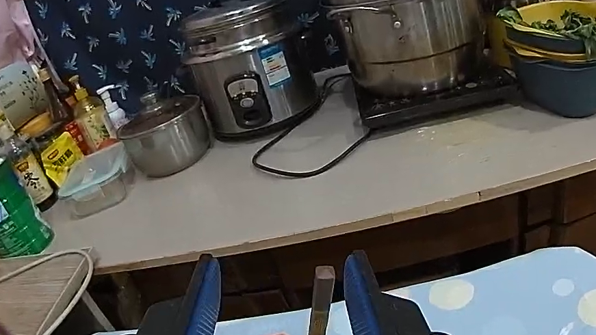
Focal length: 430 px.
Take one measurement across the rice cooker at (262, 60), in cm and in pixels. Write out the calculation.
Actual span ≈ 22.7 cm
Edges: (197, 87), (304, 43)
Span in the image = √((304 - 197)² + (87 - 43)²) = 116 px
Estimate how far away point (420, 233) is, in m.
0.641
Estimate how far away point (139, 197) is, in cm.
78.1
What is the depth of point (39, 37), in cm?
106.5
